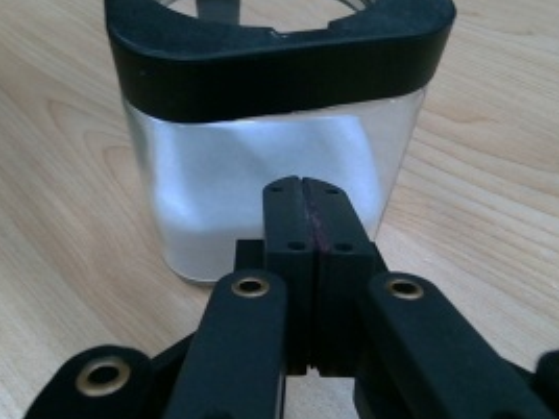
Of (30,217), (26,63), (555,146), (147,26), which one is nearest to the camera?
(147,26)

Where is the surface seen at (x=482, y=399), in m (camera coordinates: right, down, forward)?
(0.023, 0.021, 0.052)

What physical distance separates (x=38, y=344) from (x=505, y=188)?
0.170 metres

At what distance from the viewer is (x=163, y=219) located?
0.130 meters

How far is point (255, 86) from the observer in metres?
0.092

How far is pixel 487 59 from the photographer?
241 millimetres

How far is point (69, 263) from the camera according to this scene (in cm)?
14.4

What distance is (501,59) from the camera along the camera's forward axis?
0.241 meters

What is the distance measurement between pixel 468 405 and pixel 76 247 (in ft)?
0.434

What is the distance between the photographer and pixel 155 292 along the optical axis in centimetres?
13.9

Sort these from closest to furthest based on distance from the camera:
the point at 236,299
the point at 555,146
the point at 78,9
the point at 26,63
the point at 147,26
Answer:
1. the point at 236,299
2. the point at 147,26
3. the point at 555,146
4. the point at 26,63
5. the point at 78,9

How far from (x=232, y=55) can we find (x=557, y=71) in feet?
0.710

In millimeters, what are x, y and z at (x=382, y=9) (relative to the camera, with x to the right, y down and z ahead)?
(21, -42, 94)

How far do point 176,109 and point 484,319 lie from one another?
4.28 inches

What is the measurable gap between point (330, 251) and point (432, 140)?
134 millimetres

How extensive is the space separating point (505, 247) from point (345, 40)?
0.106 metres

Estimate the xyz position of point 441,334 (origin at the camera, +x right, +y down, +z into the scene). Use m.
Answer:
(0.022, 0.017, 0.063)

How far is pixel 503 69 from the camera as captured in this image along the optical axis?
0.768ft

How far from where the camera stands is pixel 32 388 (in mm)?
118

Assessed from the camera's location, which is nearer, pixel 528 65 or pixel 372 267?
pixel 372 267

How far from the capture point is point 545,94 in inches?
8.68

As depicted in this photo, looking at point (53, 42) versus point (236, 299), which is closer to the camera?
point (236, 299)

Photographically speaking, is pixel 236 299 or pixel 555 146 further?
pixel 555 146
